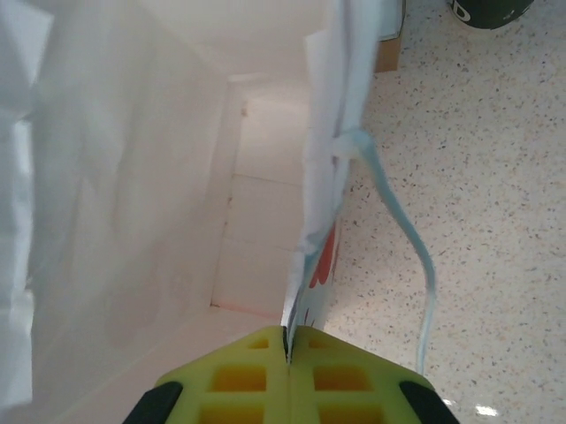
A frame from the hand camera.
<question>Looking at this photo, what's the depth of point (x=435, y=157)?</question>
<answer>12.0 inches</answer>
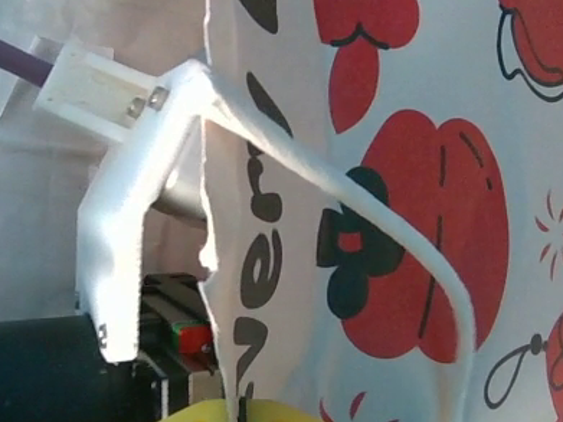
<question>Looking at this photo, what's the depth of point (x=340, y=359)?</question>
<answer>4.7 inches</answer>
